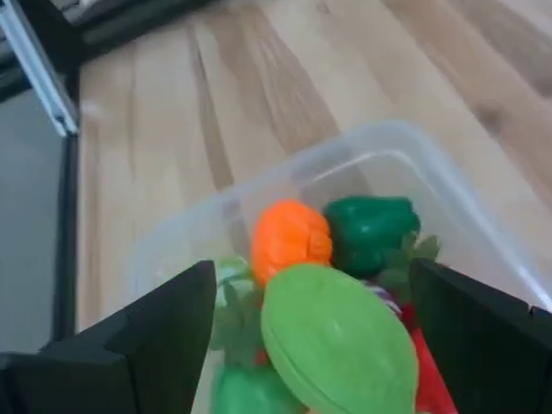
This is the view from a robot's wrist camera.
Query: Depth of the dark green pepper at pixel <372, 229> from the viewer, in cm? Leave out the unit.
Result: 19.4
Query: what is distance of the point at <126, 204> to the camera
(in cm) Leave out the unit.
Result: 31.8
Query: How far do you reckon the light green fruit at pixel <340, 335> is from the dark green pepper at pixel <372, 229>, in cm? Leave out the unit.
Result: 7.4
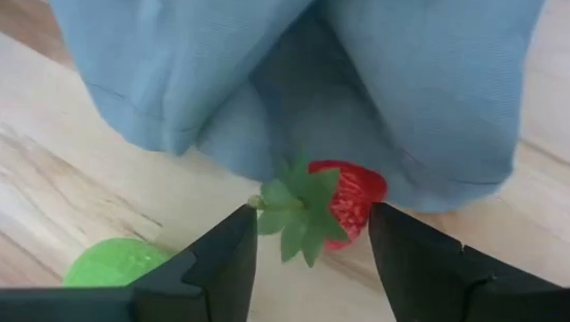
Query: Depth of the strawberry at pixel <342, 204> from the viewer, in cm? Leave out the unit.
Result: 11.4
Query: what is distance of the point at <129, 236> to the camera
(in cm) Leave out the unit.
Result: 16.3
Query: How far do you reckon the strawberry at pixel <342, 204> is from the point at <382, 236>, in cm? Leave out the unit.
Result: 2.2
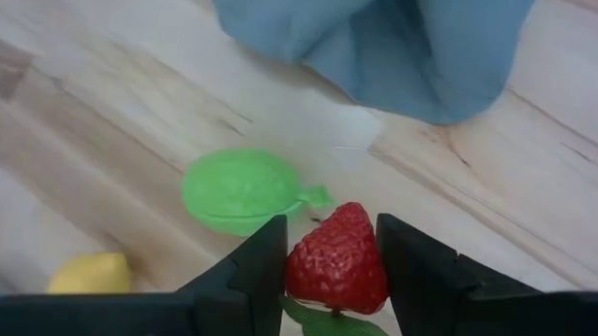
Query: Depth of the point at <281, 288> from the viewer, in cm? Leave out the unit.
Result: 8.6
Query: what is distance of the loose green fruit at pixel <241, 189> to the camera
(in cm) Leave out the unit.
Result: 15.8
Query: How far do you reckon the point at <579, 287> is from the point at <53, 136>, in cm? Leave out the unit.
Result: 34.9
